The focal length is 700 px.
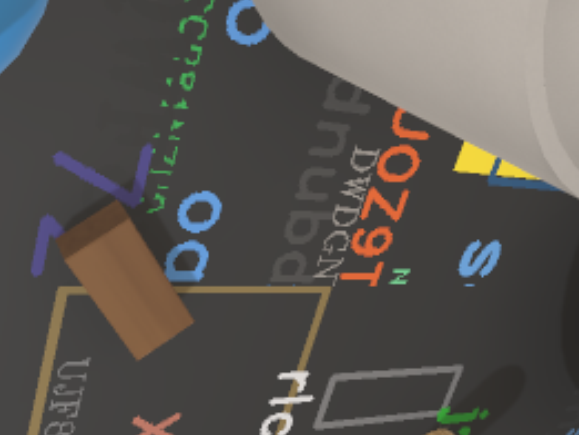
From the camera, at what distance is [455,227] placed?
23.3 cm

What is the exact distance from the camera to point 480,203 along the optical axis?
0.765ft

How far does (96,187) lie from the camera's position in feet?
0.535

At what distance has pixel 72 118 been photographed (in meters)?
0.152

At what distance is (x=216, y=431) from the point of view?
221 millimetres

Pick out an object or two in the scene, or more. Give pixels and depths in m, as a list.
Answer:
- block [125,280]: 0.166 m

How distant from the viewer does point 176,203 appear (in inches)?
6.94
